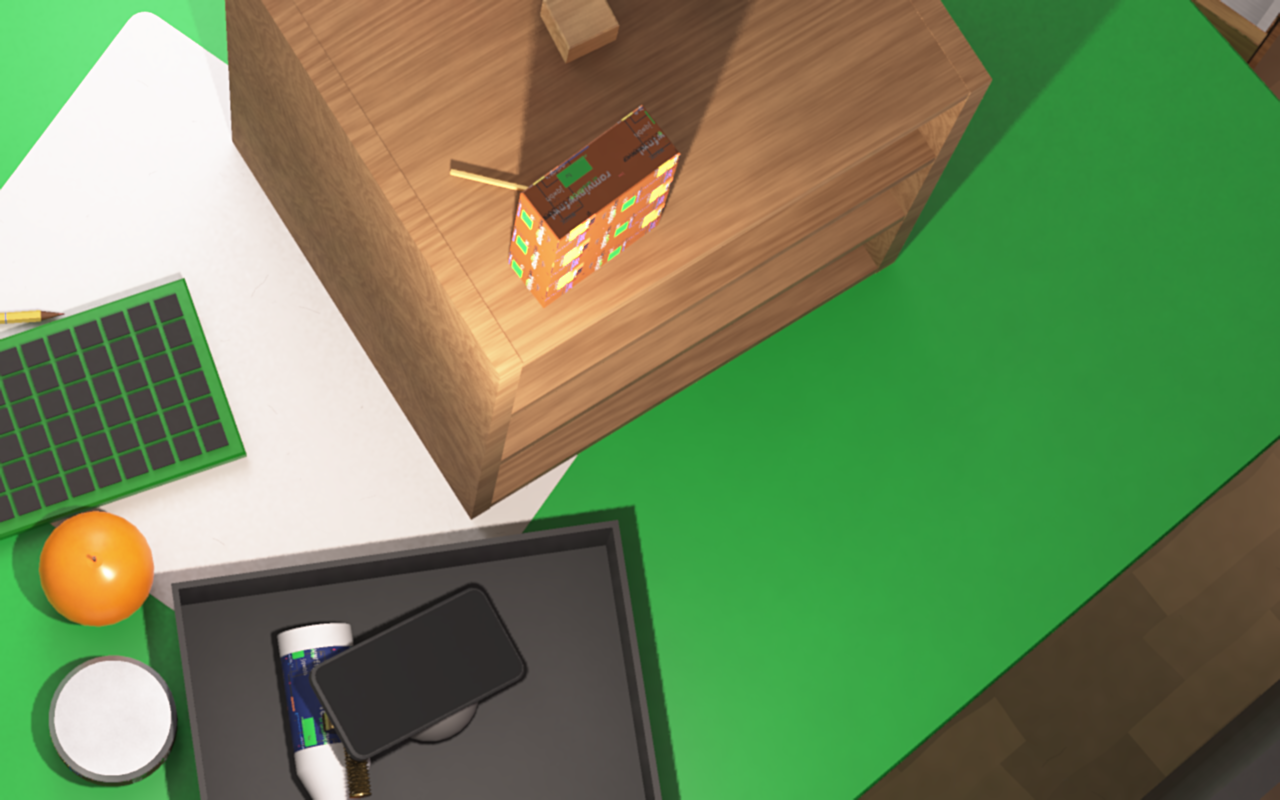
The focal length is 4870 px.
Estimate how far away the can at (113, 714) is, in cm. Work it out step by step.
Physical size ≈ 8.7 cm
Endpoints: (113, 656), (113, 786)
Size in the image = 786 - 656 = 130 px
Depth = focal length × physical size / size in the image = 4870 × 8.7 / 130 = 325.9 cm
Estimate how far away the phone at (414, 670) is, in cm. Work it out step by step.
Physical size ≈ 6.9 cm
Endpoints: (392, 627), (440, 720)
Size in the image = √((440 - 392)² + (720 - 627)²) = 105 px
Depth = focal length × physical size / size in the image = 4870 × 6.9 / 105 = 320.0 cm
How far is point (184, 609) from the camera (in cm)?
329.2
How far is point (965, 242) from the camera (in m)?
3.384
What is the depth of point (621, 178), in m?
2.699
